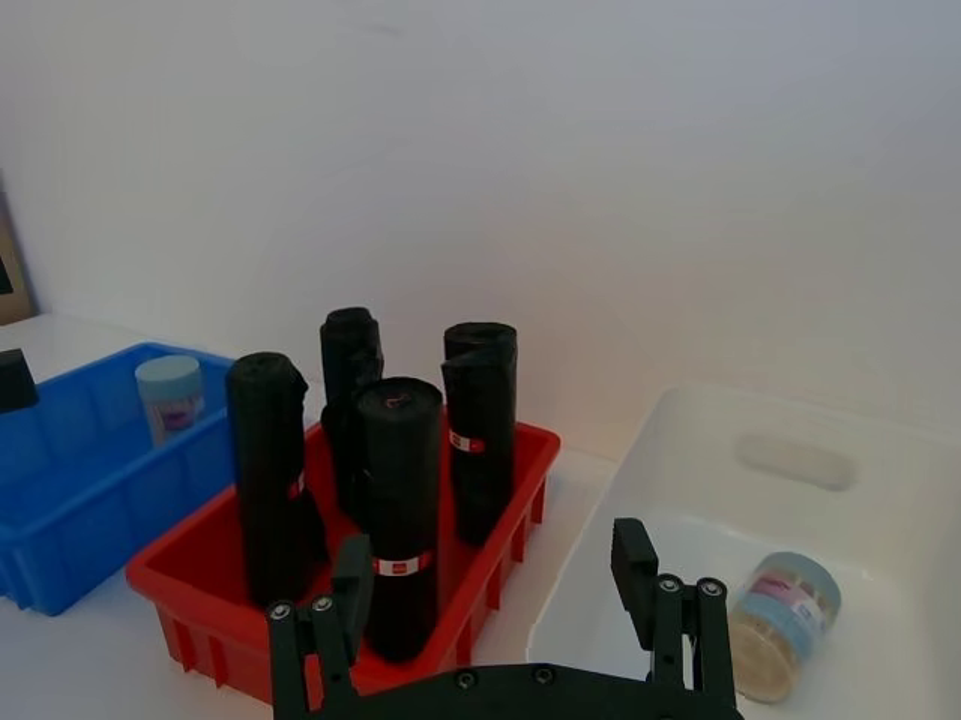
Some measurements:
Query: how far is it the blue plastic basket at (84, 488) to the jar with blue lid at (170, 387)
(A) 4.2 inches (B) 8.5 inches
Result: A
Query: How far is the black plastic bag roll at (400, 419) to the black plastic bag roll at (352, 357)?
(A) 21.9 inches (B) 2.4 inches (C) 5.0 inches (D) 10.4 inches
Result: C
